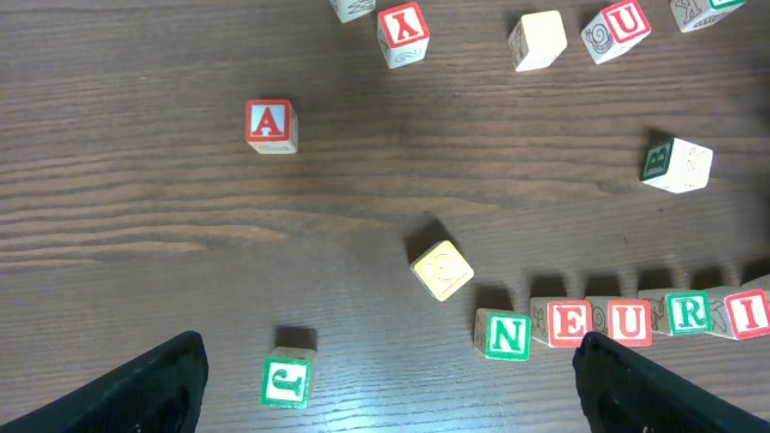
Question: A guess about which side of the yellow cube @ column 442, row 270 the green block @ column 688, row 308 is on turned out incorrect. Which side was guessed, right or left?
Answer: left

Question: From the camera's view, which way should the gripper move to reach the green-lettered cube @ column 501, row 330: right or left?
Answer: right

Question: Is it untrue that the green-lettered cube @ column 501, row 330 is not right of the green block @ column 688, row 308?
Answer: no

